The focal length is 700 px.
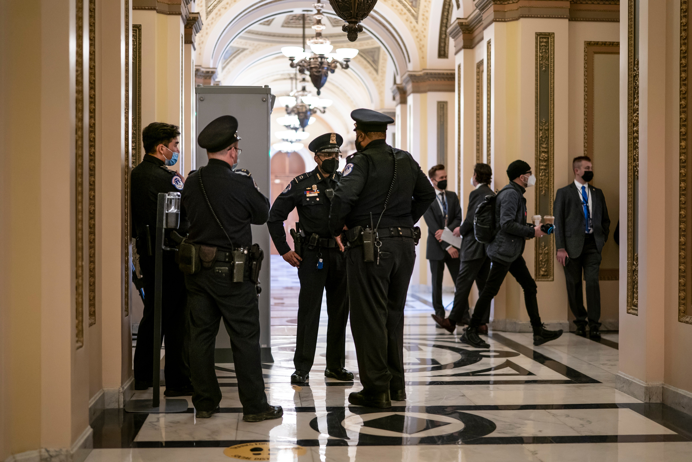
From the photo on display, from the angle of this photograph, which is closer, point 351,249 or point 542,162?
point 351,249

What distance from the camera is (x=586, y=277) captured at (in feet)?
21.4

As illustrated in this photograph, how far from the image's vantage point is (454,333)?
22.2 feet

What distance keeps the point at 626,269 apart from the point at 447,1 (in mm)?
7544

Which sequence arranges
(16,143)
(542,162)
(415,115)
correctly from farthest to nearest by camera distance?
(415,115)
(542,162)
(16,143)

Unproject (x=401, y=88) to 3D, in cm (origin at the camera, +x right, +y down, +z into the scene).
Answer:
(101, -259, 1270)

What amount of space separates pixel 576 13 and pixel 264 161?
380 cm

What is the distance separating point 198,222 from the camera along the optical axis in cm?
357

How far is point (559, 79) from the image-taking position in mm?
6887

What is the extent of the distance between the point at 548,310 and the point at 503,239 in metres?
1.47

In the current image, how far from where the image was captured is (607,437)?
3426 mm

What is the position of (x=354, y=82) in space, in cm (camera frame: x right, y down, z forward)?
(25, -418, 1966)

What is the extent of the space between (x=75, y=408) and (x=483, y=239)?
12.5 ft

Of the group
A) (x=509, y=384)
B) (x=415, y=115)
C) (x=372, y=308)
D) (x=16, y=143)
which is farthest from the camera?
(x=415, y=115)

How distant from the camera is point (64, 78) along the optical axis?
2908 millimetres

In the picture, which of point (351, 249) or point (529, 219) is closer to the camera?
point (351, 249)

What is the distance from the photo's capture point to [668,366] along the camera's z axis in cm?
404

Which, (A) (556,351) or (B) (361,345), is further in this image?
(A) (556,351)

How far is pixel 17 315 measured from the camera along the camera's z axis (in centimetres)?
289

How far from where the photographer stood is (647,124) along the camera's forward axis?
4035 mm

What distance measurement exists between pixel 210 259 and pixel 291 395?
3.77ft

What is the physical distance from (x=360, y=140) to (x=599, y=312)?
3621 mm

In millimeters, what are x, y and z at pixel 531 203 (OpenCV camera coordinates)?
(1827, -267, 6891)
